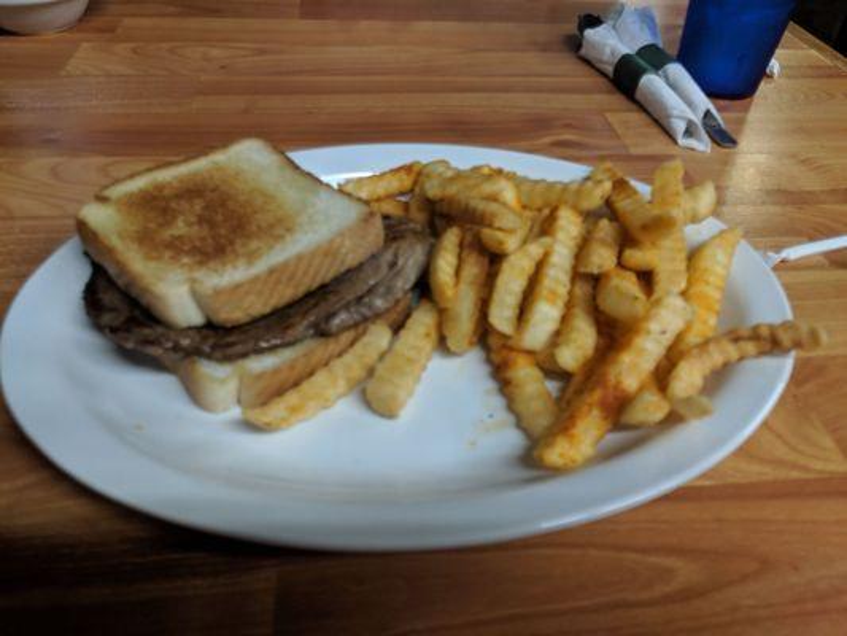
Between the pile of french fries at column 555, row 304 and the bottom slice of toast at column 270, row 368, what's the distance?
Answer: 4.2 inches
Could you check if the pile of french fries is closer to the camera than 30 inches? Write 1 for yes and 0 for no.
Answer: 1
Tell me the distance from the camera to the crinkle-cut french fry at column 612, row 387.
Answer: 13.0 inches
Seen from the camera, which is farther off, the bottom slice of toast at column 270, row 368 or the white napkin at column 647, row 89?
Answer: the white napkin
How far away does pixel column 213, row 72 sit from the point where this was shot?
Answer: 24.0 inches
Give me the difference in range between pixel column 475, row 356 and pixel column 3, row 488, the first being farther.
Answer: 2.7 inches
